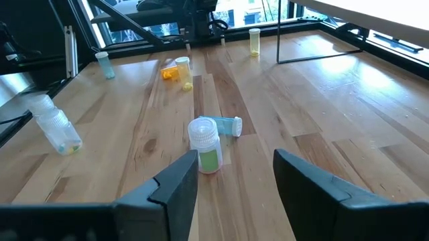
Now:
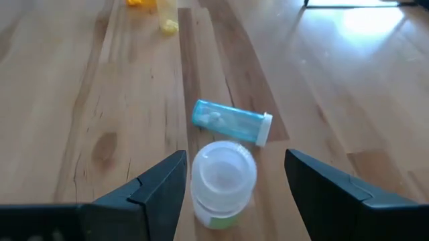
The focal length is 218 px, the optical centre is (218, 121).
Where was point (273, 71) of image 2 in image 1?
[250, 101]
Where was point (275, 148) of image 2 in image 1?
[247, 138]
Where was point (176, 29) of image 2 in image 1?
[191, 86]
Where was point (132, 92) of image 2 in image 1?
[165, 120]
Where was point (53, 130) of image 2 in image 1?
[123, 140]
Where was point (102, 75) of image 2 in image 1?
[148, 114]
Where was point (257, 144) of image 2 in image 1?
[233, 135]
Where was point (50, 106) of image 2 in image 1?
[121, 130]
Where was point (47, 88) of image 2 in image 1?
[120, 123]
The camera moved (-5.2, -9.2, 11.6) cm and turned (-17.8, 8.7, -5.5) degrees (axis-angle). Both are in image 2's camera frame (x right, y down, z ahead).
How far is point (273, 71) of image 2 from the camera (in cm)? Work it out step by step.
In image 1: (250, 101)
Lens distortion: small
With the camera's turn undone = (250, 101) rotated by (17.8, -8.7, 5.5) degrees = (223, 31)
Disparity in x = 223 - 273 = -50 px
Pixels from centre = 223 - 218 = 5 px
Depth = (focal length × move right - pixels from centre × move ahead) / disparity = (218 × (-5.2) - 5 × 11.6) / (-50) = (-1133.6 - 58) / (-50) = -1191.6 / (-50) = 23.8 cm
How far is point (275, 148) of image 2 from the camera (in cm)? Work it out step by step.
In image 1: (247, 138)
Lens distortion: small
With the camera's turn undone = (247, 138) rotated by (17.8, -8.7, 5.5) degrees = (215, 71)
Disparity in y = 71 - 148 = -77 px
Pixels from centre = 71 - 121 = -50 px
Depth = (focal length × move down - pixels from centre × move ahead) / disparity = (218 × (-9.2) - (-50) × 11.6) / (-77) = (-2005.6 - (-580)) / (-77) = -1425.6 / (-77) = 18.5 cm
